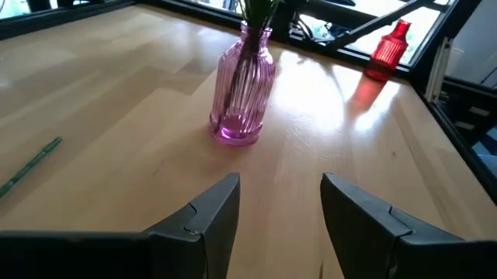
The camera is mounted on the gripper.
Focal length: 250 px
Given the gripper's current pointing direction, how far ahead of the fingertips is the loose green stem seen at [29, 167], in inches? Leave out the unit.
3.9
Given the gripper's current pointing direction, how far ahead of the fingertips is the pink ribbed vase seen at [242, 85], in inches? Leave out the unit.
6.7
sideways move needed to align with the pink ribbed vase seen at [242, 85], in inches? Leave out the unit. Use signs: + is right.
-0.8
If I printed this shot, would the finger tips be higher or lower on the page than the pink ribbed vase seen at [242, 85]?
lower
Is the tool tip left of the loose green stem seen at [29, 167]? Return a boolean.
false
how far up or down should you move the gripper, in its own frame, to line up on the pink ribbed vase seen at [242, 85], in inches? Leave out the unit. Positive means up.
0.9
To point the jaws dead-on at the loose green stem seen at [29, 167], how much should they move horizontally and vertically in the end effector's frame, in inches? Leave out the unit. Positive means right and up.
[-8.0, -1.5]
